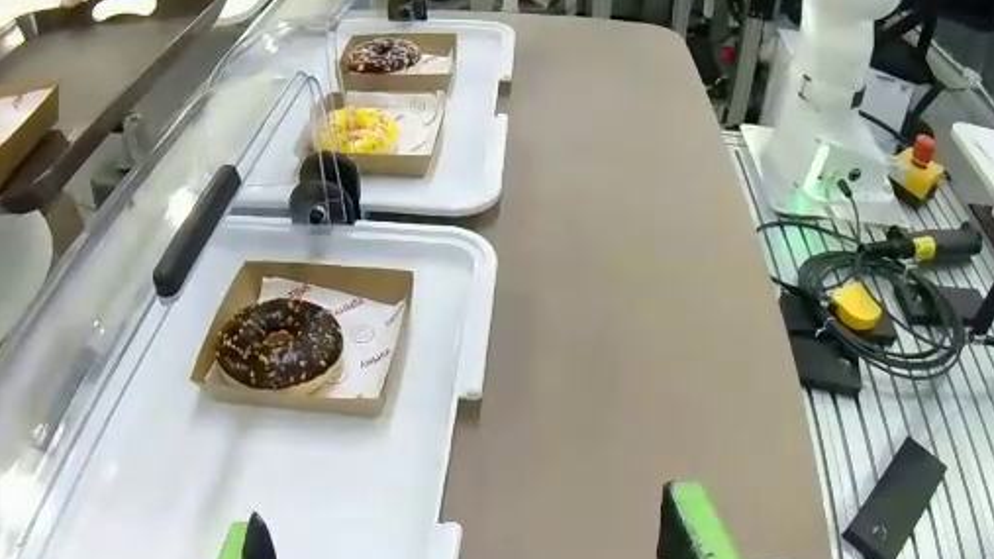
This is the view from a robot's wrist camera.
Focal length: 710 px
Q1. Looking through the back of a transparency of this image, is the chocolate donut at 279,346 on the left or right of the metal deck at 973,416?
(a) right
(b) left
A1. (a)

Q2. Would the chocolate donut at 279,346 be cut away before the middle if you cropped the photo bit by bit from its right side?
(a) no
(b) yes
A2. (a)

